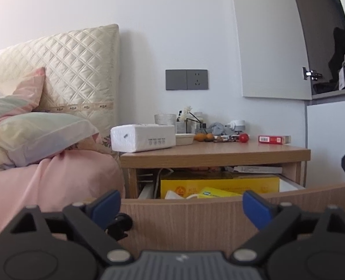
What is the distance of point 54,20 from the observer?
2.610 ft

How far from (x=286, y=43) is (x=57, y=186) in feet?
3.223

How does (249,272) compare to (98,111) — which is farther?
(98,111)

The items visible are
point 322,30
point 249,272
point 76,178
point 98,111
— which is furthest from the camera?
point 322,30

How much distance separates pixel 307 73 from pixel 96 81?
0.874 metres

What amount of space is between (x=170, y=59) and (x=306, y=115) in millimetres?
649

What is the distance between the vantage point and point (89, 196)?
398mm

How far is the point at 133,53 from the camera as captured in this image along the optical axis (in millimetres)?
819

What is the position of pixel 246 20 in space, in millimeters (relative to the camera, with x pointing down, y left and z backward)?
(-520, -314, -786)

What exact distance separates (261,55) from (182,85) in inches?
14.16

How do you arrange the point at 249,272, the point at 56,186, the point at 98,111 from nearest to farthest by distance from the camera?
the point at 249,272 → the point at 56,186 → the point at 98,111

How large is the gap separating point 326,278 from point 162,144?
0.458 metres

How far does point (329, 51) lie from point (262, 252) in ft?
3.743

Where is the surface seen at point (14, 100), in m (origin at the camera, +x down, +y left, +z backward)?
(-0.116, 0.466, -0.499)

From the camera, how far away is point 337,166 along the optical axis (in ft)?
2.042

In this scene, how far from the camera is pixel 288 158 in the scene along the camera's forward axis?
38.7 centimetres

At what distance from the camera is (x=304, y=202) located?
20.8 cm

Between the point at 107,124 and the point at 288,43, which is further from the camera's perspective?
the point at 288,43

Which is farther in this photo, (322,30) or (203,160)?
(322,30)

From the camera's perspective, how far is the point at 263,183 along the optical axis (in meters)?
0.433

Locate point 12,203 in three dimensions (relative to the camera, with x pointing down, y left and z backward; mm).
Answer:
(80, 207, -212)

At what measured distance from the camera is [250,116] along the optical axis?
838 millimetres

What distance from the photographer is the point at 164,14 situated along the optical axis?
806mm
